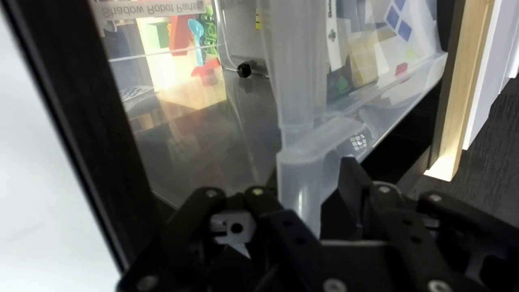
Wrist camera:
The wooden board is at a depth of 330 millimetres.
